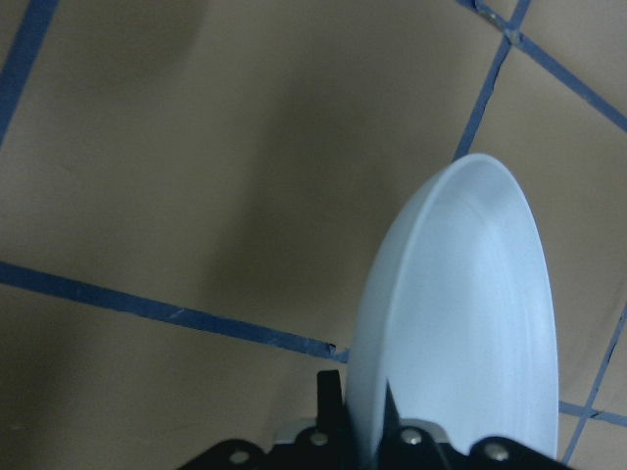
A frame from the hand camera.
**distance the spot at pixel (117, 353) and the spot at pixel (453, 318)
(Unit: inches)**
Roughly 6.7 inches.

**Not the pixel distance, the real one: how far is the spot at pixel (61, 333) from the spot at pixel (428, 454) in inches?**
Just about 7.5 inches.

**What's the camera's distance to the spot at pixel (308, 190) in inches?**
10.3 inches or so.

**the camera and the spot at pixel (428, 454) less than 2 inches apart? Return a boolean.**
false

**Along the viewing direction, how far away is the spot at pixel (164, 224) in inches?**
I'd estimate 9.2 inches.

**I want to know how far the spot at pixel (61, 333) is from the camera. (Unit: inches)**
The depth is 8.8 inches.

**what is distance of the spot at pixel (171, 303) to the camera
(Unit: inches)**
9.5 inches or so.

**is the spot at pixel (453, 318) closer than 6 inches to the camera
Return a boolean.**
false

